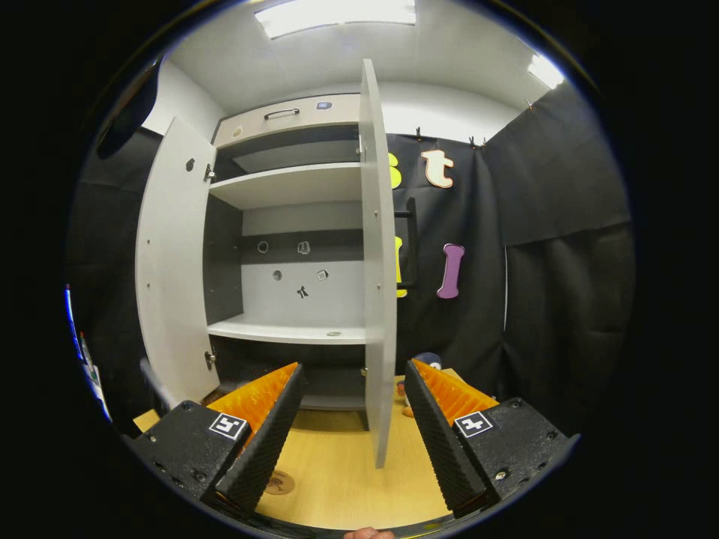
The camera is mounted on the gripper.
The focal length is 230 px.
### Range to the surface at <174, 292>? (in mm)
412 mm

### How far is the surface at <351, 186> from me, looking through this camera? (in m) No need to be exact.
0.62 m

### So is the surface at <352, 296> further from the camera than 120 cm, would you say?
No

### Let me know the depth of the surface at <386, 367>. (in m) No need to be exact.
0.25 m

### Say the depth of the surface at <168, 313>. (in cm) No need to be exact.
38 cm

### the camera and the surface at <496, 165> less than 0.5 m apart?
No

